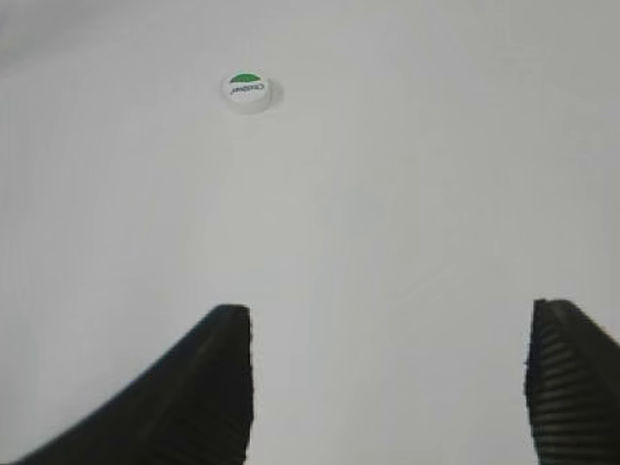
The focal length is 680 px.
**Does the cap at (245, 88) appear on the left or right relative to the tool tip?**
The cap at (245, 88) is positioned to the gripper's left.

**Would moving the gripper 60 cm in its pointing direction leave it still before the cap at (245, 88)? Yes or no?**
No

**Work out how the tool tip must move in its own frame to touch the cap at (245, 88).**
The fingertips will meet the cap at (245, 88) after a gripper-frame move of 10.1 cm to the left, 5.3 cm down and 39.1 cm forward.

